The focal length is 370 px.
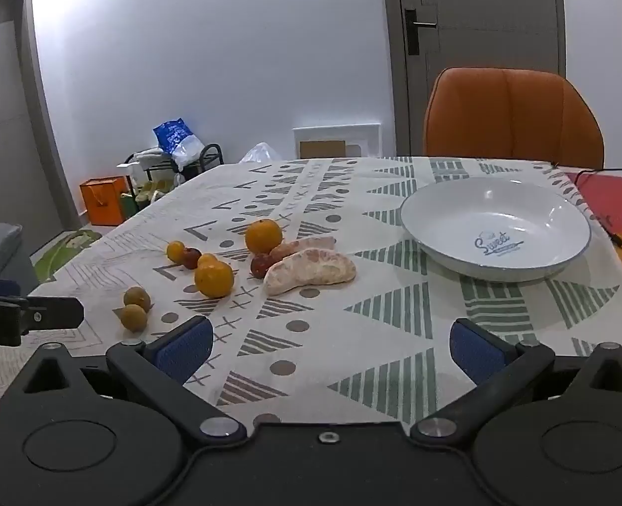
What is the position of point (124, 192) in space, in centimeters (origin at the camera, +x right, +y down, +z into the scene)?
(-129.0, -39.8, 231.0)

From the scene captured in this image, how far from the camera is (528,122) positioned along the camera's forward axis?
76.2cm

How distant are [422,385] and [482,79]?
0.817 m

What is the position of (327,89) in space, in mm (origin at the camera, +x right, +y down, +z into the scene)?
(80, -821, 1745)

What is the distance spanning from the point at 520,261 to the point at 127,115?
2476mm

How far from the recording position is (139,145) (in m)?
2.218

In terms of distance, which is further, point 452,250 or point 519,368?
point 452,250

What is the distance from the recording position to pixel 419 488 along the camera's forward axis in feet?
0.142

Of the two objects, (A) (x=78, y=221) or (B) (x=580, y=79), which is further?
(A) (x=78, y=221)

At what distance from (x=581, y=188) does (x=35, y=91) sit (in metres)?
3.025

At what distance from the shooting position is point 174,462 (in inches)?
1.87

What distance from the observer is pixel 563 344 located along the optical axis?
0.231 metres

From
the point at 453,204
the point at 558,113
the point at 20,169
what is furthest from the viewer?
the point at 20,169

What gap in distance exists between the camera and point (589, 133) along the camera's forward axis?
670mm

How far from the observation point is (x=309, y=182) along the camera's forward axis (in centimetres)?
58.6

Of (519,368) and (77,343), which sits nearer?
(519,368)

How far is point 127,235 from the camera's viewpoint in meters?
0.503

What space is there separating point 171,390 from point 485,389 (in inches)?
2.51

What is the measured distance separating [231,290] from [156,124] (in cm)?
213.4

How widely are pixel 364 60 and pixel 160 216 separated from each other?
146.7cm

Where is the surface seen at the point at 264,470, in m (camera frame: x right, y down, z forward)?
(-0.007, 0.033, 0.049)

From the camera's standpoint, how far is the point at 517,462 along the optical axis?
44 millimetres

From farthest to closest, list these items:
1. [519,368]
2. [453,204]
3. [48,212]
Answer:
[48,212] → [453,204] → [519,368]
